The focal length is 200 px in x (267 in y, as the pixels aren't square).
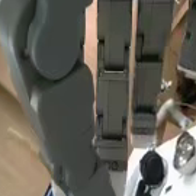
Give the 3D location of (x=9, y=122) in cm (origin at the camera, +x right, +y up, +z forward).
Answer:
(-115.3, -24.6, 260.0)

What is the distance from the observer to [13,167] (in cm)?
245.2

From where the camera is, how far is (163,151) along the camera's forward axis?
3.270 feet

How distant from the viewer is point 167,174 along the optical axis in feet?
2.732

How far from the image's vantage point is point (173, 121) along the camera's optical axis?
2666mm

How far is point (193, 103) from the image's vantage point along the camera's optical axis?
287.1 cm

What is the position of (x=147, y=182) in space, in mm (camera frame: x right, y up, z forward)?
(219, -282, 862)

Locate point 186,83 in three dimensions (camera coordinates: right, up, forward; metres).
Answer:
(1.335, 0.162, 2.979)

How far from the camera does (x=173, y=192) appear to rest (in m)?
0.723

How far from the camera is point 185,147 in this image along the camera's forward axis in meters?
0.707

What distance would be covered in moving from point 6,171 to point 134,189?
200.2 centimetres

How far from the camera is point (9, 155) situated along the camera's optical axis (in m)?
2.483

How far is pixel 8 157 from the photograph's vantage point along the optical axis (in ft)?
8.116
